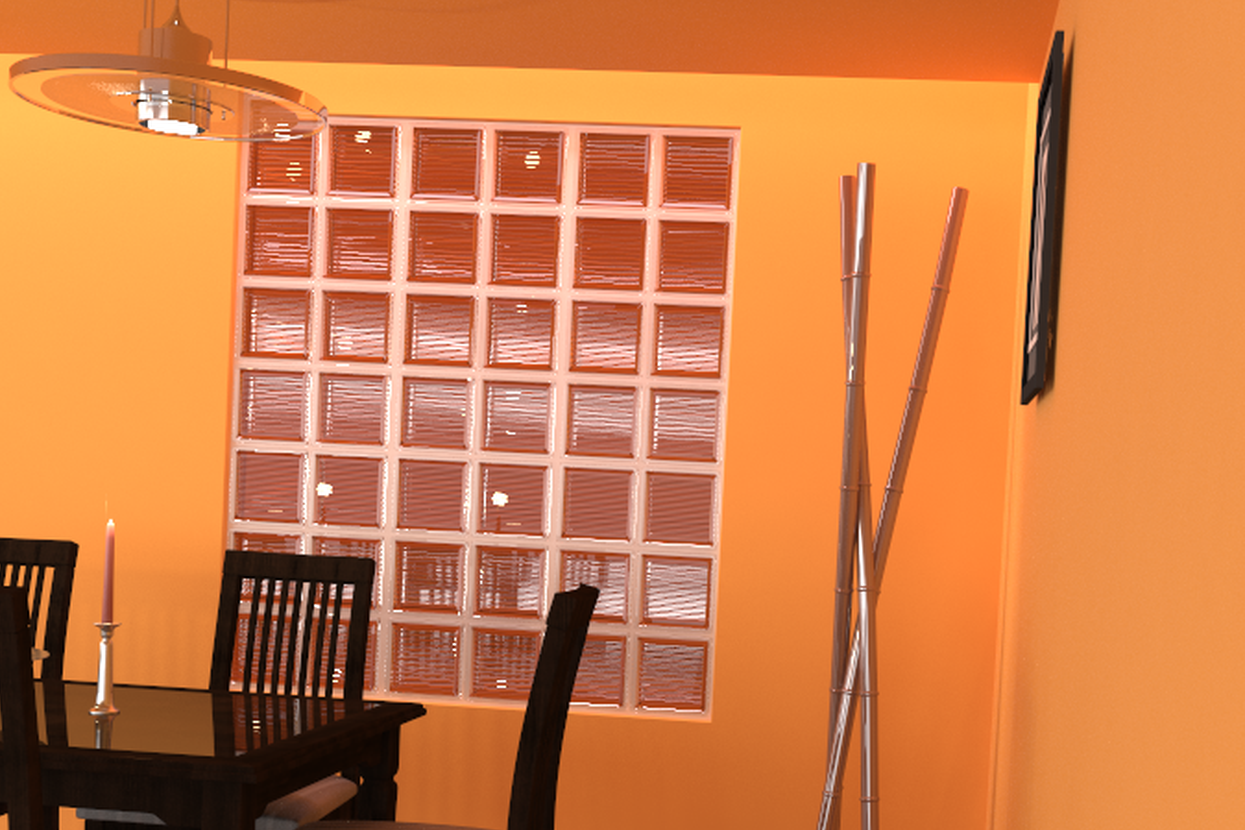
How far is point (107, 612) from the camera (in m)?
2.42
